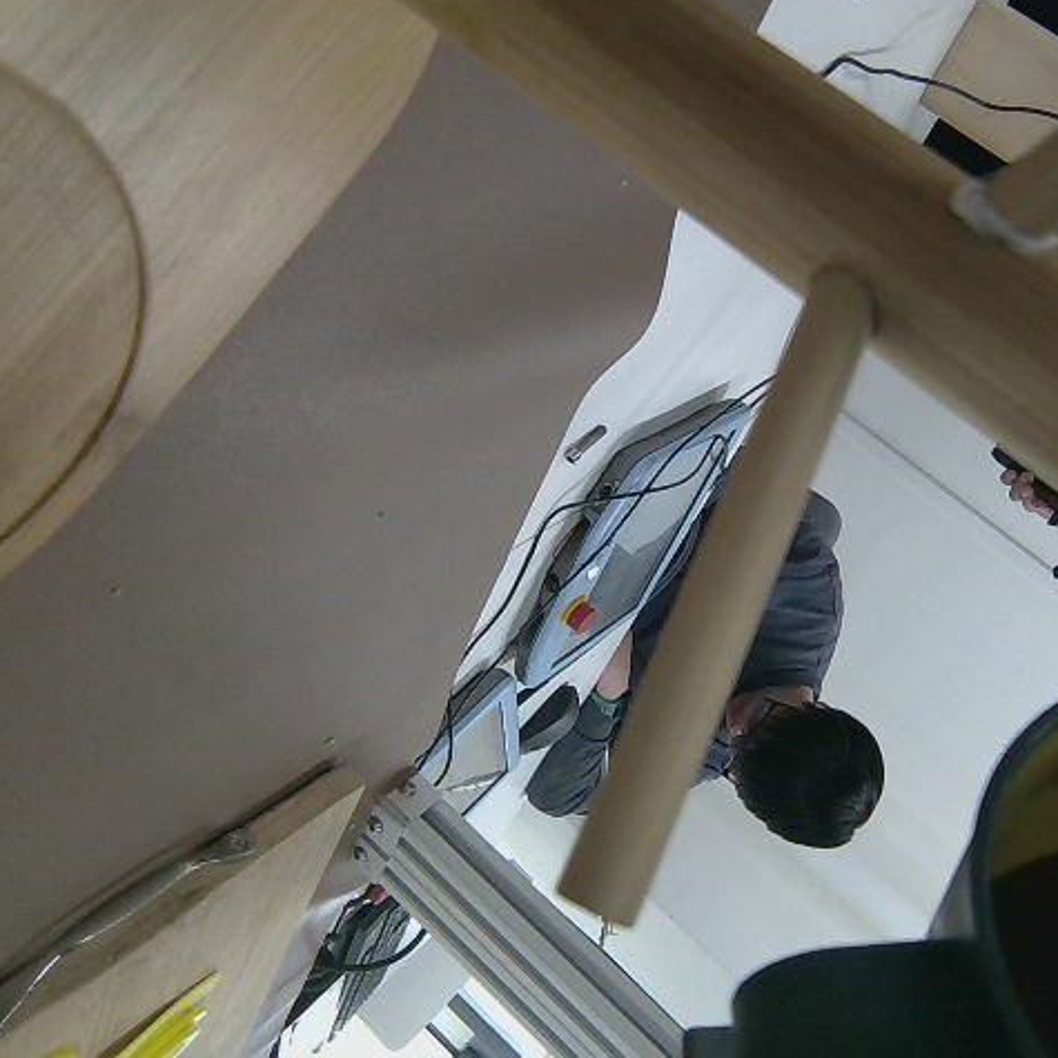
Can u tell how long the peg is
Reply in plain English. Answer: Taking its longest dimension, the peg measures about 8.0 centimetres.
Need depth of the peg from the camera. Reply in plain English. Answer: The distance between the lens and the peg is 11.6 centimetres.
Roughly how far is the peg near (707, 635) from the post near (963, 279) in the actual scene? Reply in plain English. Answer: The post lies at a distance from the peg of about 5.2 centimetres.
